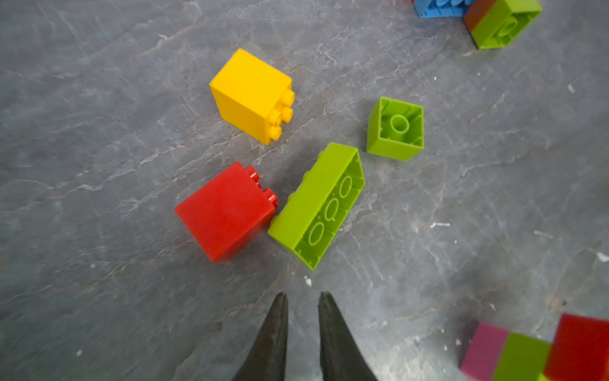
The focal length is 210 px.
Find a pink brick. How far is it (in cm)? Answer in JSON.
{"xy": [479, 365], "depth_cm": 12.1}
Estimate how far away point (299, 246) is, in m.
0.115
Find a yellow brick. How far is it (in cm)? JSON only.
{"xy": [252, 93], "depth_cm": 12.7}
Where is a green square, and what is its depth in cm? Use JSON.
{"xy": [396, 140], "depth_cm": 14.8}
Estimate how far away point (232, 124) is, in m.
0.154
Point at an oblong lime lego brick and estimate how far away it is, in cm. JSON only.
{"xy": [305, 226], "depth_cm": 10.5}
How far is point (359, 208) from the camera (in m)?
0.149
